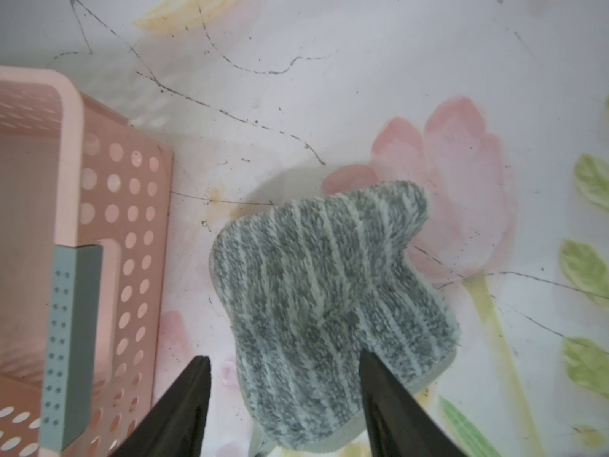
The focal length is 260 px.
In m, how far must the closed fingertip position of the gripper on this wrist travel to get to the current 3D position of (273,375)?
0.04

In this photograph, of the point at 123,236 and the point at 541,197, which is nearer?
the point at 123,236

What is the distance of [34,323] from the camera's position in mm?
186

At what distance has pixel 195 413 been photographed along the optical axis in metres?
0.08

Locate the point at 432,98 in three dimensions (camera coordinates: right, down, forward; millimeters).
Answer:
(76, -73, 160)

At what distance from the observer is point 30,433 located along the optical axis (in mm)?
157

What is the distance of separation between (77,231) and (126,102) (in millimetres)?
127

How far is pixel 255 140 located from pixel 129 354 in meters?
0.15

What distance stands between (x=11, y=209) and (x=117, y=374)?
17.0 cm

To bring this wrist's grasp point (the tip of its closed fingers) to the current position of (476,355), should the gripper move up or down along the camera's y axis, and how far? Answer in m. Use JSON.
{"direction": "down", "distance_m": 0.023}

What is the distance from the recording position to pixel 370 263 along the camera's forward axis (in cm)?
12.5

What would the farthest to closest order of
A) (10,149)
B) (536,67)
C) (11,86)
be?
(10,149) → (536,67) → (11,86)

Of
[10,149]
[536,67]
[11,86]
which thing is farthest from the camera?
[10,149]

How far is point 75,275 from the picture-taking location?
9.4cm

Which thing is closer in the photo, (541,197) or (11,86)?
(11,86)

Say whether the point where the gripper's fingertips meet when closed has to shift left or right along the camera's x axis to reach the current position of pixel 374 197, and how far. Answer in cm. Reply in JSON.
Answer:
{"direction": "right", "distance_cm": 4.0}

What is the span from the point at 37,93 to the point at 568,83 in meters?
0.27

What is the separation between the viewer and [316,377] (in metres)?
0.13

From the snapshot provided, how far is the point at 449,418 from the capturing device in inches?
6.65

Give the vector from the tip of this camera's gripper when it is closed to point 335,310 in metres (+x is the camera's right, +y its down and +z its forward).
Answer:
(0.022, -0.013, 0.029)

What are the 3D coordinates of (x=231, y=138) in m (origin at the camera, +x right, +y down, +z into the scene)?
(-0.050, -0.057, 0.170)

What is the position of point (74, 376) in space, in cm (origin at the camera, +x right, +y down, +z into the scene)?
(-9.6, 5.8, 9.9)

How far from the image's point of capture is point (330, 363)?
12.7 centimetres

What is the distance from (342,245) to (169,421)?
0.09 metres

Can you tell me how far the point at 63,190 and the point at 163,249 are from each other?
0.266 feet

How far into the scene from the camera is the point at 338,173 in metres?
0.17
